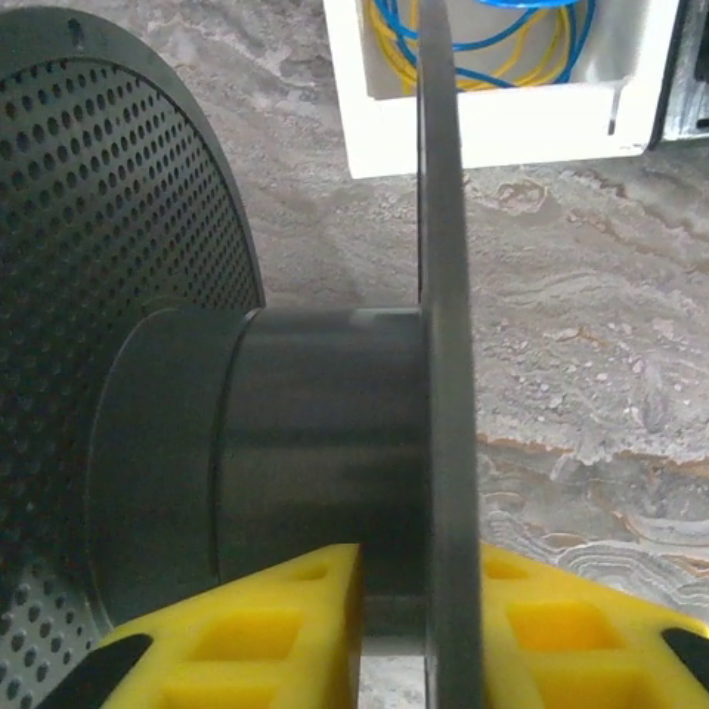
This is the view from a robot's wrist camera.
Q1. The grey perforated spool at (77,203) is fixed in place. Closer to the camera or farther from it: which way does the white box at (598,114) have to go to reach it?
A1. closer

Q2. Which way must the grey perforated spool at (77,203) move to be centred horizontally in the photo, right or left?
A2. right

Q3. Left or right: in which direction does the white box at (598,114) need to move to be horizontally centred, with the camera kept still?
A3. left

